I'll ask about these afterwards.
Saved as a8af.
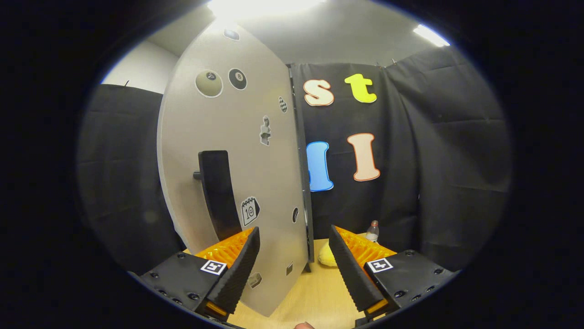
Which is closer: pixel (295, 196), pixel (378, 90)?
Pixel (295, 196).

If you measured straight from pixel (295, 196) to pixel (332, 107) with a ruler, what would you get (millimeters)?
696 mm.

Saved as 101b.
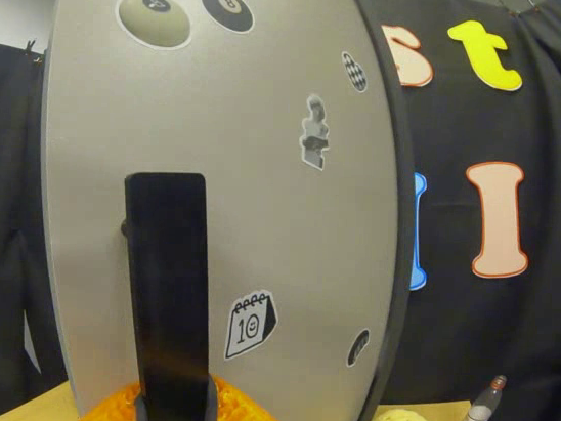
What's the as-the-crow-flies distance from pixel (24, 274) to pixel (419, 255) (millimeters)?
1206 mm.

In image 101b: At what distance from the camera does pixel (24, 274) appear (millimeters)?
864 mm.

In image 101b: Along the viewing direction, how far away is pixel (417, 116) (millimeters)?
772 mm.

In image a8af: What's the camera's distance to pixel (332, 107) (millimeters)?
803 mm.

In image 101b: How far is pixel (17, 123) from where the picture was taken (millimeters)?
941 mm.

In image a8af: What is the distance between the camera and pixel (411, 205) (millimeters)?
716 mm.

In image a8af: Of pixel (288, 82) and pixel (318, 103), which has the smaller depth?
Pixel (288, 82).

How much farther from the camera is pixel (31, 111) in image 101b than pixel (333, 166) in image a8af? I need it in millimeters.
154 mm.

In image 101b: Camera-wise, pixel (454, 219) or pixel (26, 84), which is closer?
Pixel (454, 219).

